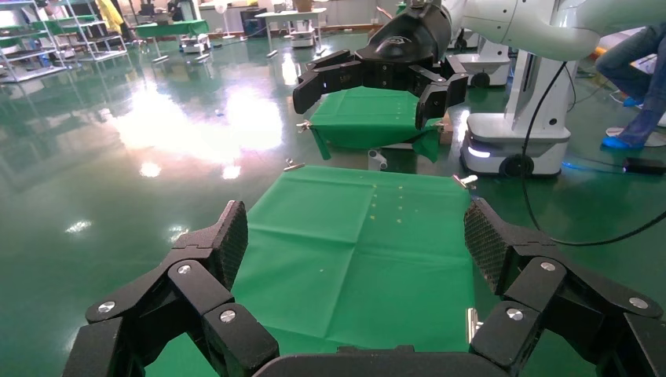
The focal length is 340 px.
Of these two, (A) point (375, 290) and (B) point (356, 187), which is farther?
(B) point (356, 187)

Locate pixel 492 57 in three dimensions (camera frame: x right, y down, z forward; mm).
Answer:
(2019, -1716, 4312)

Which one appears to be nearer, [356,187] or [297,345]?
[297,345]

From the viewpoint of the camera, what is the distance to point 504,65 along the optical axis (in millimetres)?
4314

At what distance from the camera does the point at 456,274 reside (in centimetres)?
76.4

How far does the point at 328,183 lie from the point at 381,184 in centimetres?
16.5

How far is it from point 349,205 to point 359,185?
0.106m

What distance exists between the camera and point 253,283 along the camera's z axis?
74.0 centimetres

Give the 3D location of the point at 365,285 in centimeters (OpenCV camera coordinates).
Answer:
(6.9, 20.1, 73.8)

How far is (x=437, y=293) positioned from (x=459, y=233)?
0.706 ft

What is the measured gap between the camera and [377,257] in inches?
31.97

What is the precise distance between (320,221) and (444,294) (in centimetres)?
36.5

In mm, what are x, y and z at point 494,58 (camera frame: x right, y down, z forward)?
(2036, -1703, 4305)

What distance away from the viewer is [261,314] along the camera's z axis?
0.677 m

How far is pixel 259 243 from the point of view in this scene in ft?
2.801

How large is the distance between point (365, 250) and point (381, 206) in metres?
0.191

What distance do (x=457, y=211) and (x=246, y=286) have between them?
596 millimetres

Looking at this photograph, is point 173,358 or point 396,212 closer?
point 173,358

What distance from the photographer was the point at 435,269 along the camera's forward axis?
776 mm

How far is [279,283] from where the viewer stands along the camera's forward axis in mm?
743

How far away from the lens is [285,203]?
3.278 feet
